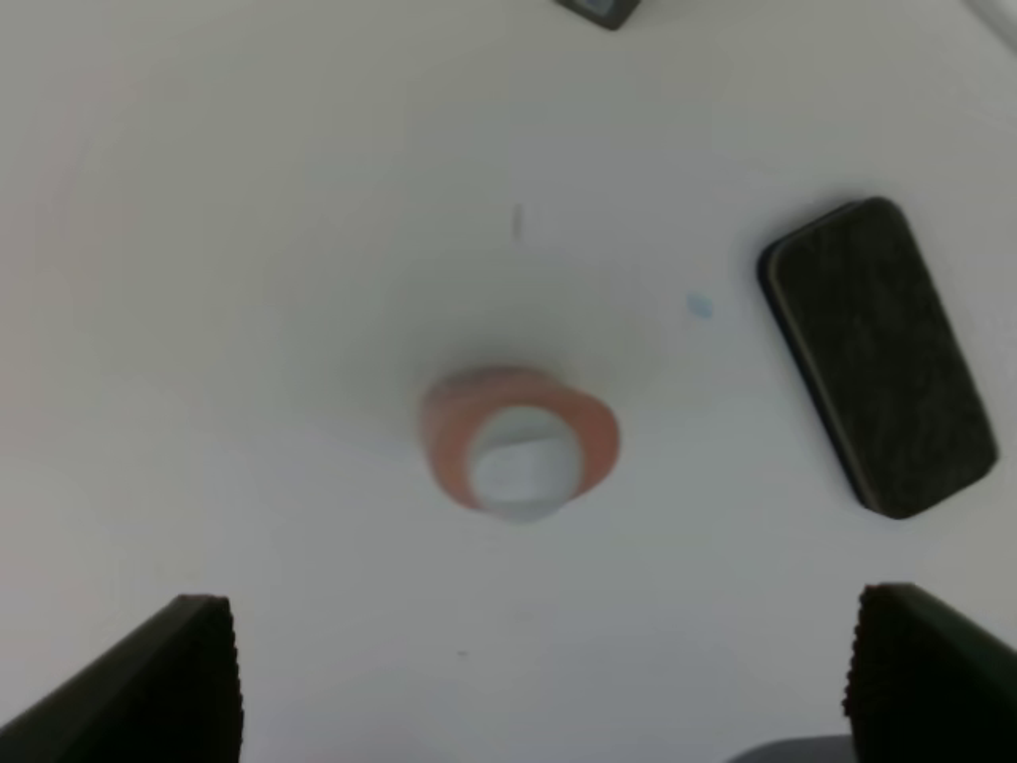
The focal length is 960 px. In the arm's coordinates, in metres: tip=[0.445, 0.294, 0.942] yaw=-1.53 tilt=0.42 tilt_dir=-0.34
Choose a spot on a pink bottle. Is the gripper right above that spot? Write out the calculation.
Pink bottle: at (517, 447)
Where the gripper would land: (423, 463)
Offset right in the image ≈ 0.014 m
Offset up in the image ≈ 0.013 m
Image right, in the arm's axes = (cos(yaw), sin(yaw)) = (cos(-1.53), sin(-1.53)) = (0.041, -0.999)
Image up, in the arm's axes = (-sin(yaw), cos(yaw)) = (0.999, 0.041)
Move = offset right * image right + offset up * image up = 0.014 * (0.041, -0.999) + 0.013 * (0.999, 0.041) = (0.014, -0.013) m
Goal = tip + move = (0.445, 0.294) + (0.014, -0.013) = (0.459, 0.281) m
Length of the move = sqrt(0.014^2 + (-0.013)^2) = 0.019 m
Lined up (within 0.02 m)? 0.019 < 0.02, so yes
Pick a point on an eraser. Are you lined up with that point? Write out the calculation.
Eraser: at (882, 374)
Where the gripper would land: (423, 463)
Offset right in the image ≈ 0.164 m
Offset up in the image ≈ 0.029 m
Image right, in the arm's axes = (cos(yaw), sin(yaw)) = (cos(-1.53), sin(-1.53)) = (0.041, -0.999)
Image up, in the arm's axes = (-sin(yaw), cos(yaw)) = (0.999, 0.041)
Move = offset right * image right + offset up * image up = 0.164 * (0.041, -0.999) + 0.029 * (0.999, 0.041) = (0.036, -0.163) m
Goal = tip + move = (0.445, 0.294) + (0.036, -0.163) = (0.481, 0.131) m
Length of the move = sqrt(0.036^2 + (-0.163)^2) = 0.167 m
Lined up (within 0.02 m)? 0.167 >= 0.02, so no
